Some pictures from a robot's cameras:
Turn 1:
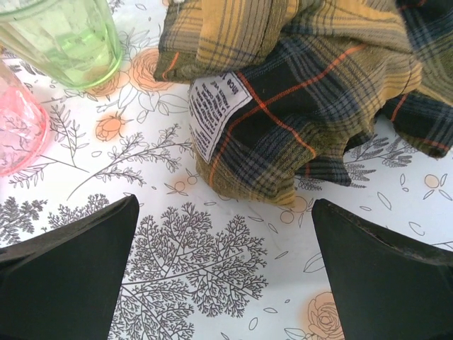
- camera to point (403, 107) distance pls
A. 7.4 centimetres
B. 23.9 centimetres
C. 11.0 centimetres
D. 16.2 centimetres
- D.
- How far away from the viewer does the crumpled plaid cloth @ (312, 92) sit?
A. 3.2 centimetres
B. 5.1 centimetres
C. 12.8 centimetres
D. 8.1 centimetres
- C.
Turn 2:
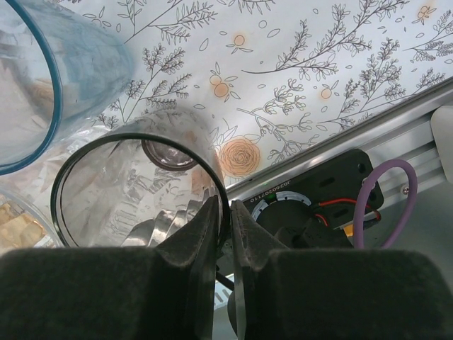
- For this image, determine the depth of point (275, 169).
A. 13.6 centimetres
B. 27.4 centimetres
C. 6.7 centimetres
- B.
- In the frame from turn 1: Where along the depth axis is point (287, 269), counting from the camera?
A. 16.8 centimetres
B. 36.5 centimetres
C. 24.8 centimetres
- A.
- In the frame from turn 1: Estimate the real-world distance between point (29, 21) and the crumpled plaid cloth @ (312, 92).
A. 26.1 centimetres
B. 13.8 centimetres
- B.
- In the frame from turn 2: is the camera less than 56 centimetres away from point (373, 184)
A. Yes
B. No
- A.
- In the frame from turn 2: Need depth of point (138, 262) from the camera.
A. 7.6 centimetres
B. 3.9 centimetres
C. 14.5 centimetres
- B.
